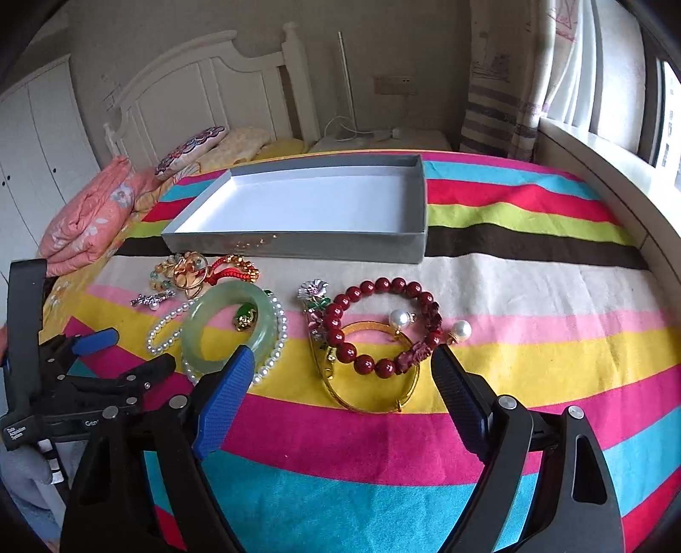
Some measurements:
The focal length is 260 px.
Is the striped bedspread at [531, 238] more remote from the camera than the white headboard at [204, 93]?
no
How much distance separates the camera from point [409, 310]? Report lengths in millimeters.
177 millimeters
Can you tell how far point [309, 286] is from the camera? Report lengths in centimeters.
19.0 centimeters
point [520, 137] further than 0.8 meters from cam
no
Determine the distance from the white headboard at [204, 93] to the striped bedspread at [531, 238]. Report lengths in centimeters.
138.2 centimeters
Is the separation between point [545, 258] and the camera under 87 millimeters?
no
